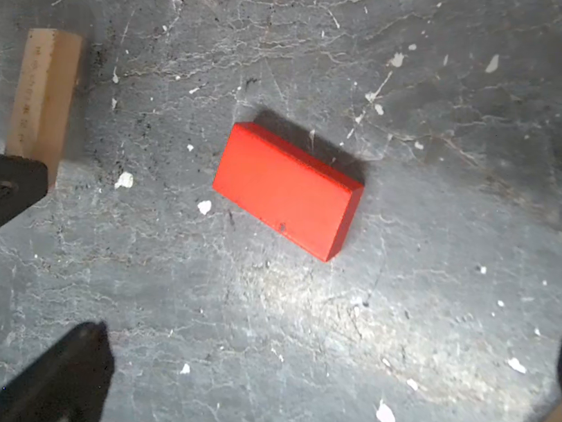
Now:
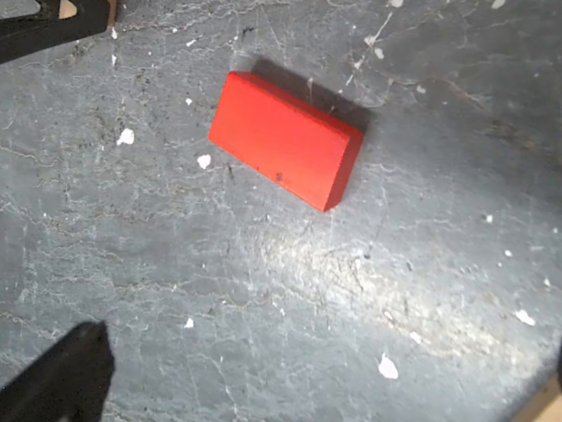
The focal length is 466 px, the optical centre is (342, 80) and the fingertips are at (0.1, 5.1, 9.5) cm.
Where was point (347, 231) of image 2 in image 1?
[347, 279]
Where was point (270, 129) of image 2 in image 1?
[272, 179]
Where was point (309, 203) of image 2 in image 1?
[310, 252]
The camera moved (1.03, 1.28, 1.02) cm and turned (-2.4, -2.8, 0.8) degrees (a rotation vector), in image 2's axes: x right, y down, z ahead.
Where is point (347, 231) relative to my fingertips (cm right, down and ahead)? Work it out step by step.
In image 1: (347, 279)
Lens distortion: small, but non-square pixels can throw off triangulation
Estimated depth ~ 18.7 cm
Right of the camera ~ 0.2 cm
Down from the camera ~ 5.6 cm
Offset = (right, down, depth) - fingertips = (0.2, 5.6, 18.7) - (0.1, 5.1, 9.5) = (0.1, 0.5, 9.2) cm
Between the fingers? no
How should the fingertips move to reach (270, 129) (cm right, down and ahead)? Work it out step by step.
In image 1: (272, 179)
Lens distortion: small, but non-square pixels can throw off triangulation
Estimated depth ~ 18.4 cm
Right of the camera = (x - centre x) * depth / focal length = (270 - 342) * 18.4 / 466 = -2.8 cm
Down from the camera = (y - centre y) * depth / focal length = (129 - 80) * 18.4 / 466 = 1.9 cm
Offset = (right, down, depth) - fingertips = (-2.8, 1.9, 18.4) - (0.1, 5.1, 9.5) = (-2.9, -3.2, 8.9) cm
Between the fingers? no
